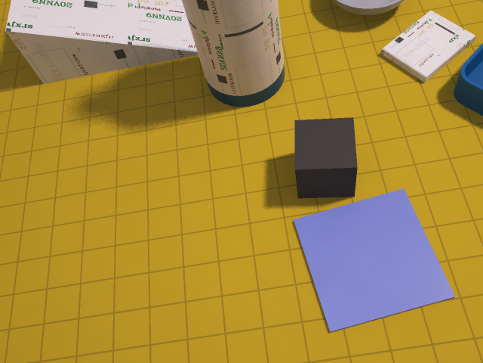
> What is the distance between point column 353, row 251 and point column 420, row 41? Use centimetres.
20.0
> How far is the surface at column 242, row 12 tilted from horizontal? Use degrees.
90
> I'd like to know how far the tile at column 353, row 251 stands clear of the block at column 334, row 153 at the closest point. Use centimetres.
0.5
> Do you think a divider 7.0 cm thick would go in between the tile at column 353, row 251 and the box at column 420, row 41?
Yes.
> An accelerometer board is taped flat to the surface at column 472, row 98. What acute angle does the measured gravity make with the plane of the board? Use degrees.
0
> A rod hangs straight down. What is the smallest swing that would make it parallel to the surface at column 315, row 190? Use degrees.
0
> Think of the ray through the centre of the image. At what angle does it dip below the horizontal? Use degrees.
59
